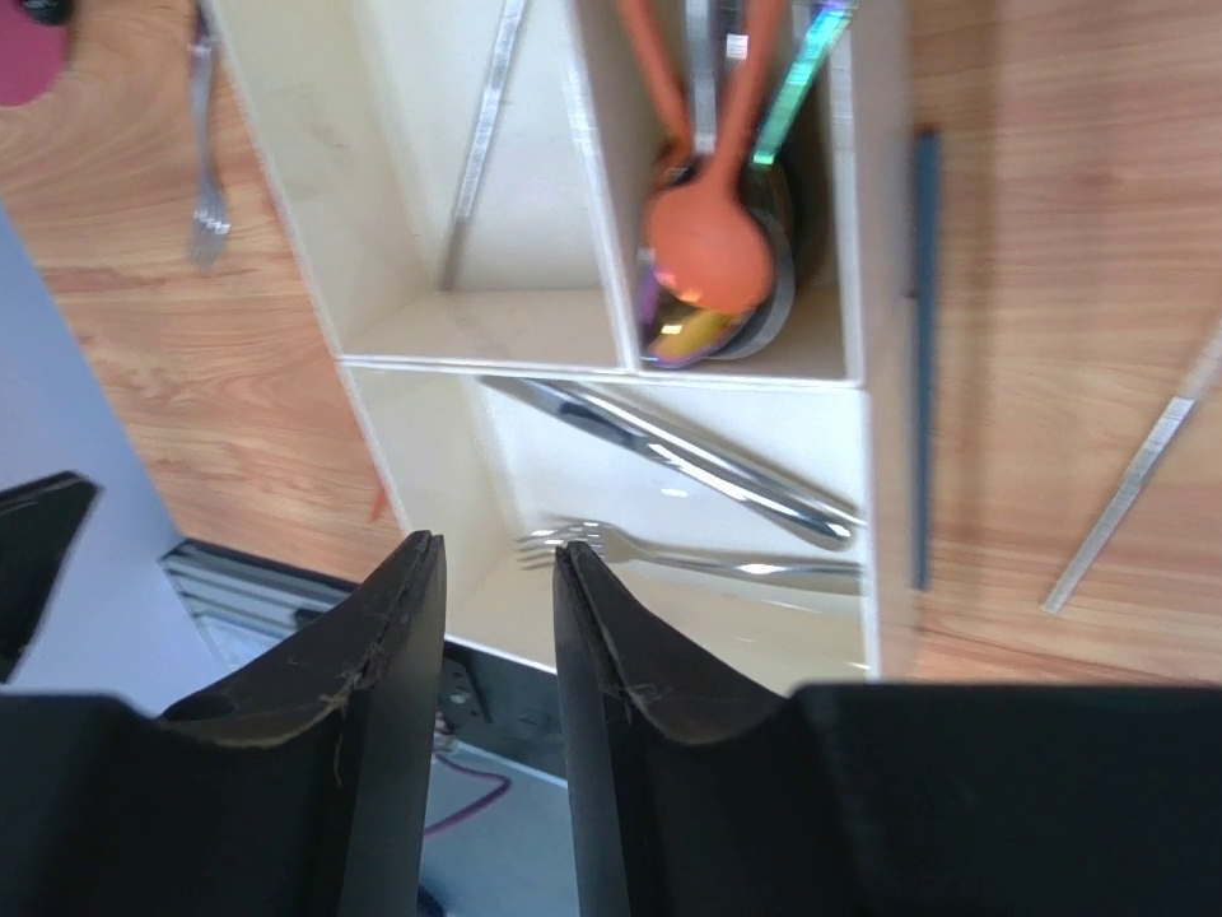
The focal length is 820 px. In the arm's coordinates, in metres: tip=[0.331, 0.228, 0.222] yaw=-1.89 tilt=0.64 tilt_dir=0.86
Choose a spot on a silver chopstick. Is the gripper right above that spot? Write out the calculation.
Silver chopstick: at (1148, 459)
Where the gripper would land: (761, 281)
Gap right in the picture ≈ 0.116 m
Gap up in the picture ≈ -0.065 m
Picture right, in the arm's axes = (cos(yaw), sin(yaw)) = (cos(-1.89), sin(-1.89)) = (-0.314, -0.949)
Picture up, in the arm's axes = (-sin(yaw), cos(yaw)) = (0.949, -0.314)
Move = gap right * picture right + gap up * picture up = 0.116 * (-0.314, -0.949) + (-0.065) * (0.949, -0.314) = (-0.098, -0.090) m
New position = tip + move = (0.331, 0.228) + (-0.098, -0.090) = (0.233, 0.138) m
Distance to move = sqrt((-0.098)^2 + (-0.090)^2) = 0.133 m
Lined up (within 0.02 m)? 0.133 >= 0.02, so no
